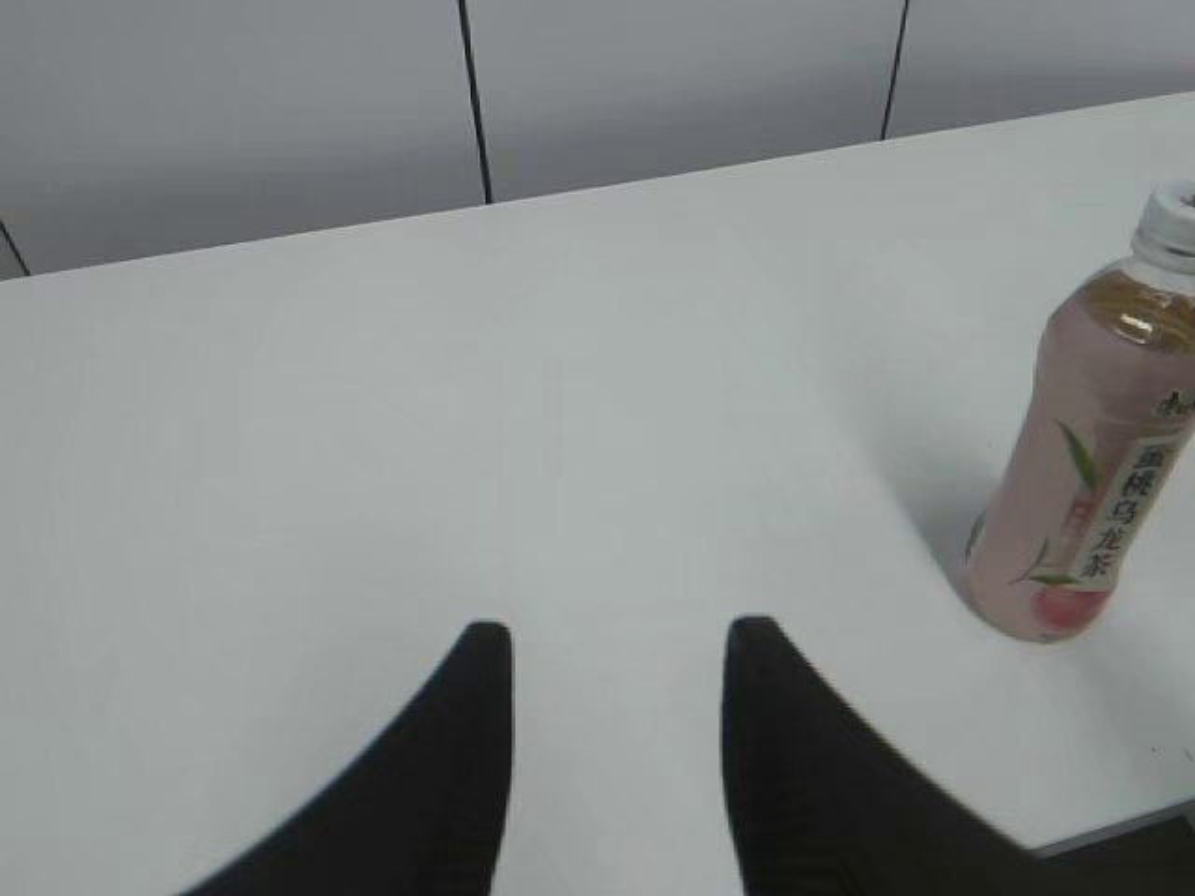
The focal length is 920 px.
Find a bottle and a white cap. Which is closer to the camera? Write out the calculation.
Bottle: at (1106, 430), depth ≈ 33.9 cm
White cap: at (1167, 219), depth ≈ 30.1 cm
Comparison: 30.1 < 33.9
Answer: white cap
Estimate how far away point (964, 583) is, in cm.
44.3
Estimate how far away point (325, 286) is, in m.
0.653
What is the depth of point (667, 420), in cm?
53.8
